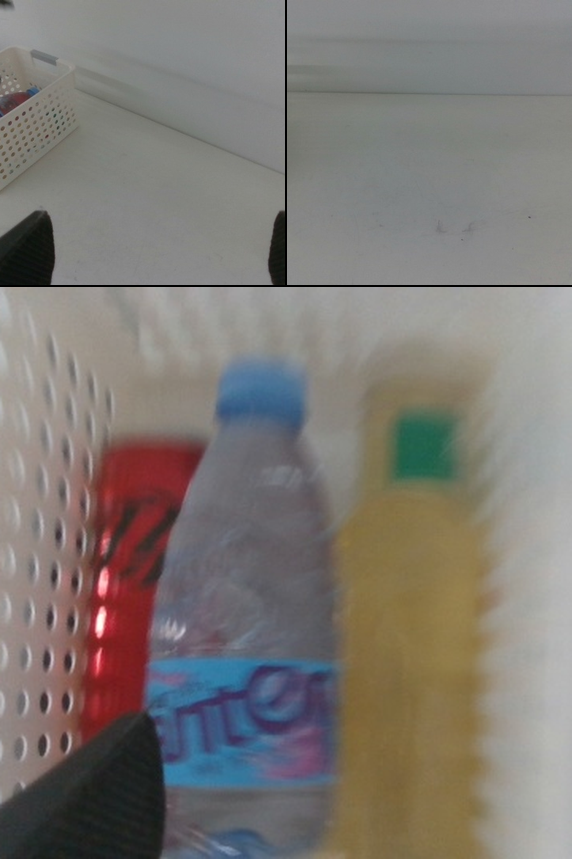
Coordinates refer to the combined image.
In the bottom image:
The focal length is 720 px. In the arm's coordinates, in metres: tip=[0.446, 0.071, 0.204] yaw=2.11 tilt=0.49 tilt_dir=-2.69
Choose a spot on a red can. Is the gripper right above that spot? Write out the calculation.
Red can: pixel (134, 589)
Going straight down, the gripper lands at: (352, 702)
Gap right in the picture ≈ -0.086 m
Gap up in the picture ≈ 0.049 m
Picture right, in the arm's axes = (cos(yaw), sin(yaw)) = (cos(2.11), sin(2.11)) = (-0.513, 0.858)
Picture up, in the arm's axes = (-sin(yaw), cos(yaw)) = (-0.858, -0.513)
Move = gap right · picture right + gap up · picture up = -0.086 · (-0.513, 0.858) + 0.049 · (-0.858, -0.513) = (0.002, -0.099) m
Target = tip + move = (0.446, 0.071) + (0.002, -0.099) = (0.448, -0.028) m
Distance to move = √(0.002² + (-0.099)²) = 0.099 m
Lined up (within 0.02 m)? 0.099 ≥ 0.02, so no
